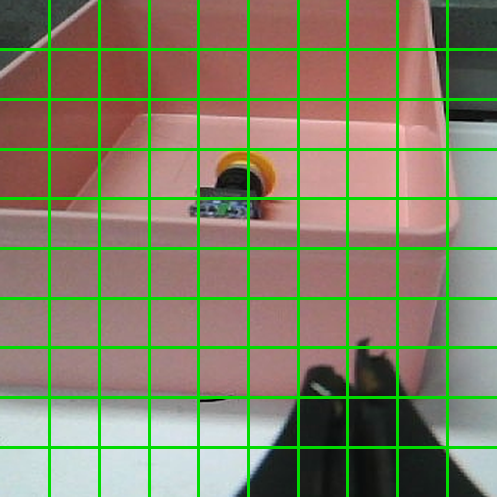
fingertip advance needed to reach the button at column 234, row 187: 309 mm
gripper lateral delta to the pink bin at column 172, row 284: 70 mm to the left
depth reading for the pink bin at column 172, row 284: 282 mm
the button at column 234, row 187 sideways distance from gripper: 68 mm to the left
